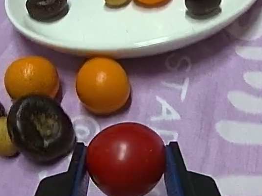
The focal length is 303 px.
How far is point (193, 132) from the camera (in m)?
0.182
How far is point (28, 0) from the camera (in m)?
0.269
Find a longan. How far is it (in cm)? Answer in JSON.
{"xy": [0, 138], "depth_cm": 18.5}
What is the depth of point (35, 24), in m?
0.266
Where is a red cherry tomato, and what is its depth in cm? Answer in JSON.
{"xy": [125, 161], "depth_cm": 10.5}
